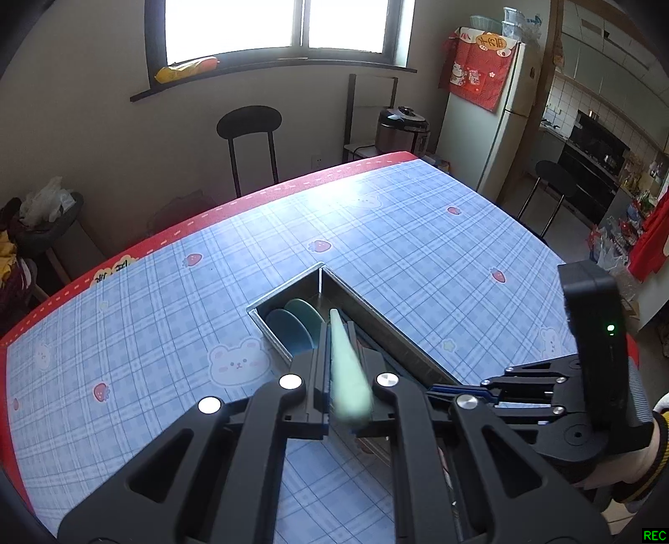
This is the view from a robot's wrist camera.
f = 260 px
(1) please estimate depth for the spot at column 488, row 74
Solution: Approximately 104.7 centimetres
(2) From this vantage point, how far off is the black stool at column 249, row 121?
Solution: Approximately 80.3 centimetres
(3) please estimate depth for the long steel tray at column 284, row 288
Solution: Approximately 25.3 centimetres
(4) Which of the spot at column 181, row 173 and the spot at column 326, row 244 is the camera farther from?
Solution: The spot at column 181, row 173
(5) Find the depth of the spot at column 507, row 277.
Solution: Approximately 33.8 centimetres
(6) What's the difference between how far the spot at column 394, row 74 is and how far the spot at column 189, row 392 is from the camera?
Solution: Approximately 99.3 centimetres
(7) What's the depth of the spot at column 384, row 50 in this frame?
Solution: Approximately 119.8 centimetres
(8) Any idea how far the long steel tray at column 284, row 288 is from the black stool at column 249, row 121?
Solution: Approximately 82.8 centimetres
